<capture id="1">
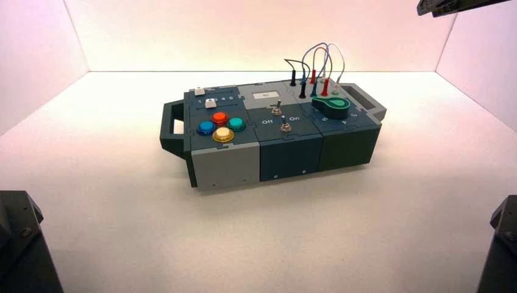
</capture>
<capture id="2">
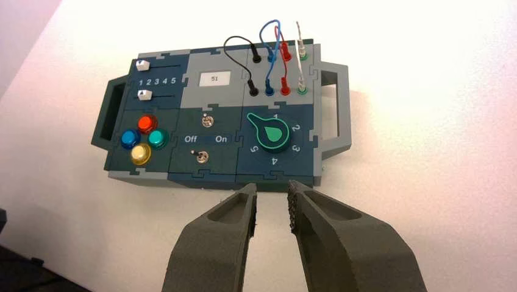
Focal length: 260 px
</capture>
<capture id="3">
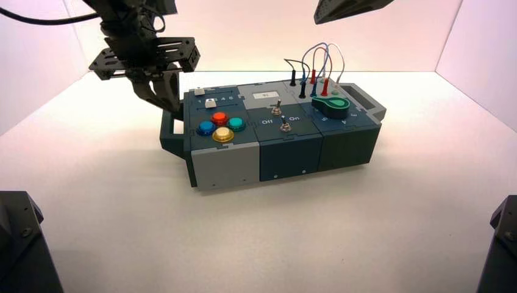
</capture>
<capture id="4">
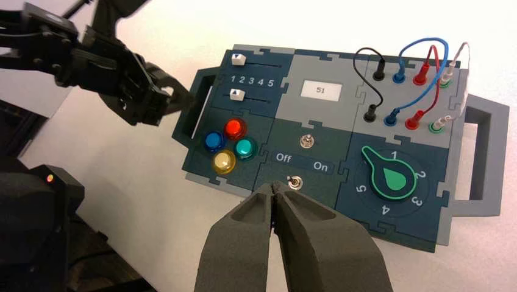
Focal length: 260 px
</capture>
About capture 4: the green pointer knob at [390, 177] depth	0.26m
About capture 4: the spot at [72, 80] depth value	0.24m
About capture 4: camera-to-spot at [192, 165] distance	0.36m
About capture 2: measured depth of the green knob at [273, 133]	0.33m
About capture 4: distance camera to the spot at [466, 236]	0.31m
